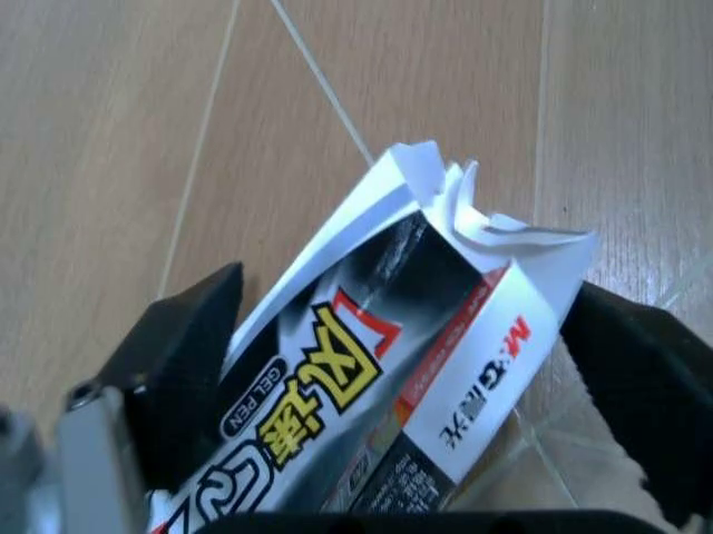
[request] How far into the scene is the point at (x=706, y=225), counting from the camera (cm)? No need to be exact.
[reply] The camera is 13 cm from the point at (x=706, y=225).
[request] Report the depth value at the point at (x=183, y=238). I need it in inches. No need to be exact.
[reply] About 6 in.
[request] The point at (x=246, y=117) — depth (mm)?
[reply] It's 157 mm away.
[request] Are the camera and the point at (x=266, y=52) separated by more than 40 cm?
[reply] no
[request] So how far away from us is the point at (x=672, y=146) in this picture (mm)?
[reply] It's roughly 138 mm from the lens.
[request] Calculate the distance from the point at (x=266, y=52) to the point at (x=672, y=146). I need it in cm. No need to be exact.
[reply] That's roughly 17 cm.
